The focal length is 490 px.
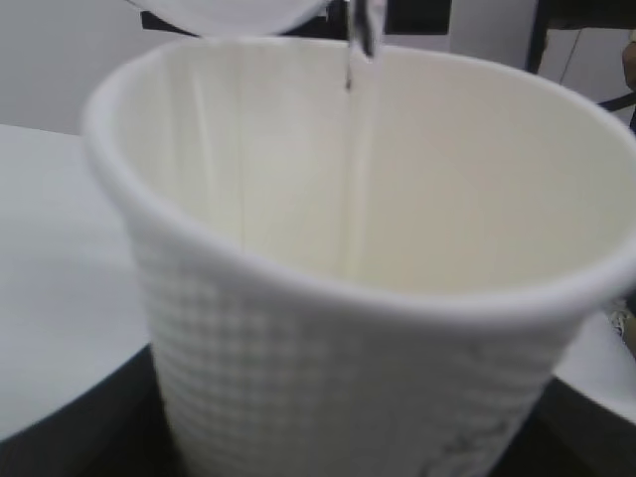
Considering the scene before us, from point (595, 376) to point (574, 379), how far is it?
0.02 m

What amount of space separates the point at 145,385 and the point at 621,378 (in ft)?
1.06

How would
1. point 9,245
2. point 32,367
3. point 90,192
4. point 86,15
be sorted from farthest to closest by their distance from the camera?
point 86,15 > point 90,192 > point 9,245 > point 32,367

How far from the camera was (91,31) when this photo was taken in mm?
574

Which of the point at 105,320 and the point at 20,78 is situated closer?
the point at 105,320

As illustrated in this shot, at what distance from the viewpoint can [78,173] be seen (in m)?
0.43

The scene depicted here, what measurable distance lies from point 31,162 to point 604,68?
2.939 ft

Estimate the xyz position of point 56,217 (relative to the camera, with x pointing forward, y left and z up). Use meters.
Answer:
(0.367, 0.195, 0.004)

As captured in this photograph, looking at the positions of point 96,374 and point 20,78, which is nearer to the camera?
point 96,374

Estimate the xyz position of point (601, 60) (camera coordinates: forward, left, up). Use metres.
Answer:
(0.865, -0.497, 0.284)

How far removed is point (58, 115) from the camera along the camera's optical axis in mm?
601

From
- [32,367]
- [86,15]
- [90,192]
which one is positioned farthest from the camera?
[86,15]

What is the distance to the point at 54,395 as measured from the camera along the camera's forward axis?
23.3 centimetres

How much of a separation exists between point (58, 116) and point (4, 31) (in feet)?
0.35

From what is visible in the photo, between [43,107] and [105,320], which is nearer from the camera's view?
[105,320]

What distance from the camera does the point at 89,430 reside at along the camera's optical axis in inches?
2.40

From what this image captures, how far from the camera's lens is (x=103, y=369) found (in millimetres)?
250

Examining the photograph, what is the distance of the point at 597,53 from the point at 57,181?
0.88 metres

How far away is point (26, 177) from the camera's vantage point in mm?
413

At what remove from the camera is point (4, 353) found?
25.0 centimetres

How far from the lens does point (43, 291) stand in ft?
0.96

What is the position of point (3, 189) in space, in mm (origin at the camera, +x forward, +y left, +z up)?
(392, 250, 26)

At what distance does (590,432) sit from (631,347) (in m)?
0.33
